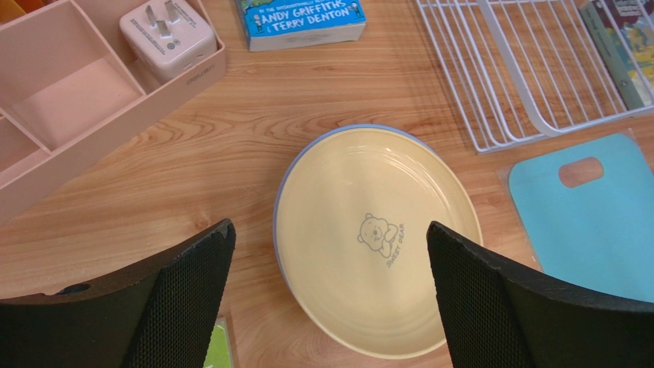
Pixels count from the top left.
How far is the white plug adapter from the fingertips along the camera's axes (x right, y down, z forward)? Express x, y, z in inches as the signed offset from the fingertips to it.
(-5.2, -5.7, 4.5)
